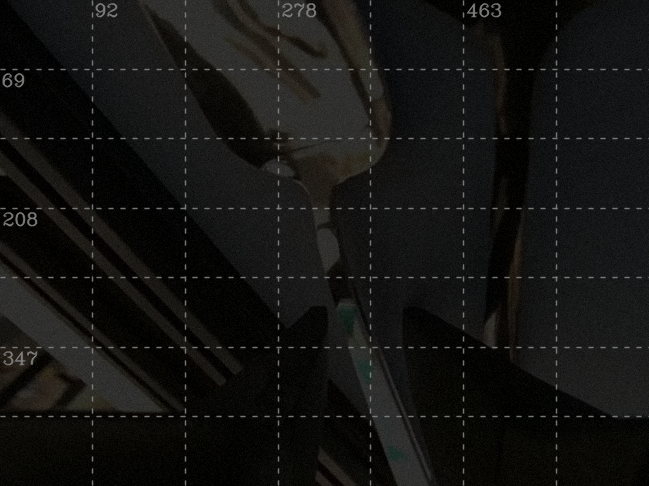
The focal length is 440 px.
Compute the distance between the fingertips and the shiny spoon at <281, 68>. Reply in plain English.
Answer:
Around 64 mm, I'd say.
